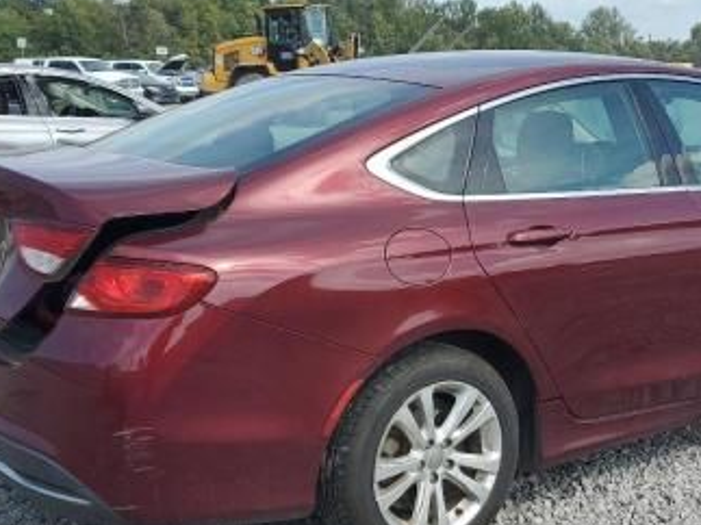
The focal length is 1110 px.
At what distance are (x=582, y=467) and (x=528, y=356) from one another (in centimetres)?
99

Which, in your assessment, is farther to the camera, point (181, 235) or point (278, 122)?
point (278, 122)

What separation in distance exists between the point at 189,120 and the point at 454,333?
137 cm

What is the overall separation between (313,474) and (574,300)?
1062mm

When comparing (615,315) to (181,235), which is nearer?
(181,235)

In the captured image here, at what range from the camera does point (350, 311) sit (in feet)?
10.4

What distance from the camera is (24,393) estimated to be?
3194 mm

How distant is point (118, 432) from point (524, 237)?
1.40 metres

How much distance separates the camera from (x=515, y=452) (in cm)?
360

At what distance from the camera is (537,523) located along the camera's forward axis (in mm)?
3834

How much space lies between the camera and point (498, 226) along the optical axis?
3.50 m

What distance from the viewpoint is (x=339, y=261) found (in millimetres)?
3188

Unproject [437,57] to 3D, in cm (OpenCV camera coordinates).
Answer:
(34, -80, 438)

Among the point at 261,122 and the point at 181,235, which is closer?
the point at 181,235

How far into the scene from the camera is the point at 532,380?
142 inches

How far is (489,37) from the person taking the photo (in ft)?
220

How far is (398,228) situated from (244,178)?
1.55 feet

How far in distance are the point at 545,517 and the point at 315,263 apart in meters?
1.41

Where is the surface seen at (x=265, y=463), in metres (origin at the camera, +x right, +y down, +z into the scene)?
(-0.24, 0.57, 3.16)

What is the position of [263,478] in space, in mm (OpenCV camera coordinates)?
(-245, 615, 3173)

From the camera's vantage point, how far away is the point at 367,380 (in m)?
3.29
